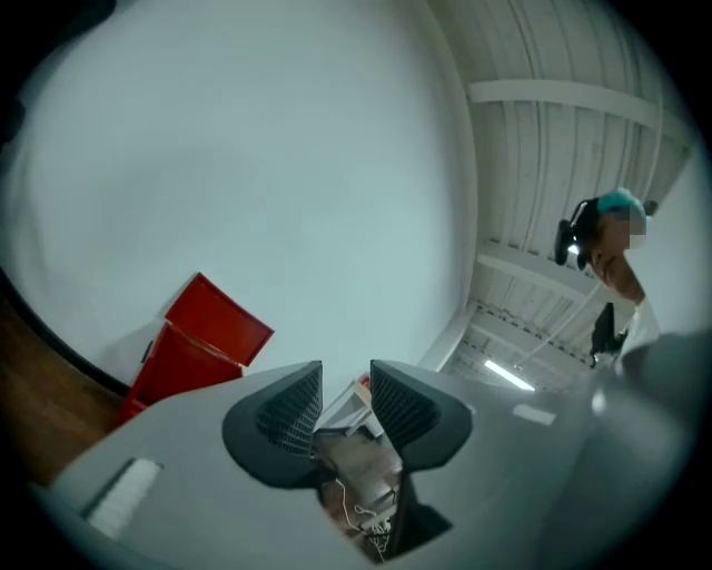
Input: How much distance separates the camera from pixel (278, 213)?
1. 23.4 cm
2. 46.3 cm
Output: 2. 46.3 cm
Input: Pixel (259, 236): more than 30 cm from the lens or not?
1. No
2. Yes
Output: 2. Yes
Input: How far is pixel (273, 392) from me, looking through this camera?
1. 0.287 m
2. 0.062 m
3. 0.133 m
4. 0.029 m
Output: 2. 0.062 m
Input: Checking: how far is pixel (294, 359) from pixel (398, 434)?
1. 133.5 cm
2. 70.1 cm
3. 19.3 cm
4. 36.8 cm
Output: 2. 70.1 cm
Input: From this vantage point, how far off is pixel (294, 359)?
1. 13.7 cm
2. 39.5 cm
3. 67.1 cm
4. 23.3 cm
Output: 3. 67.1 cm
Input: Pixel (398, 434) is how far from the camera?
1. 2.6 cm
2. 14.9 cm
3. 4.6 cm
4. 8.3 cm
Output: 4. 8.3 cm
